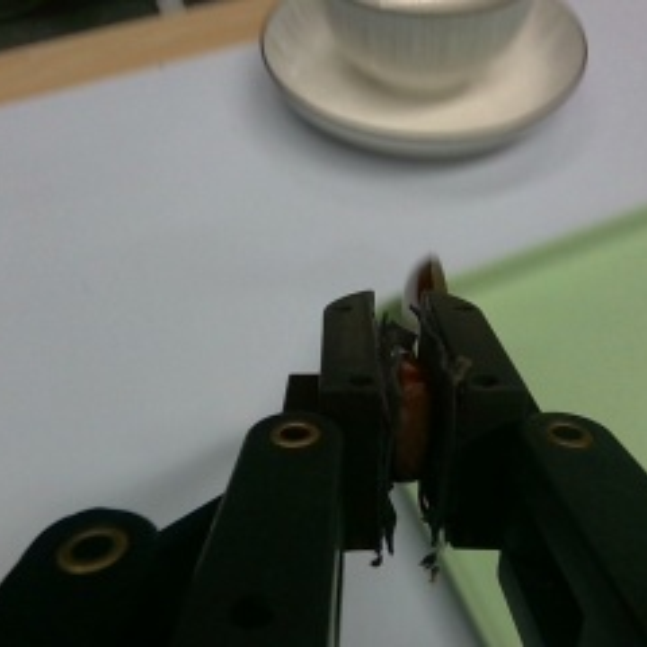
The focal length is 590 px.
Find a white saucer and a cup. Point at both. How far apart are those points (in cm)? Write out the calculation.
White saucer: at (462, 125), depth ≈ 31.0 cm
Cup: at (424, 44), depth ≈ 28.1 cm
Difference across the image ≈ 3.8 cm
Depth difference = 31.0 - 28.1 = 2.9 cm
Distance = √(difference across the image² + depth difference²) = √(3.8² + 2.9²) = 4.8 cm
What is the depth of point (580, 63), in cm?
30.4
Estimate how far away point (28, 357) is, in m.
0.25
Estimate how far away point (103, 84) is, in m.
0.36
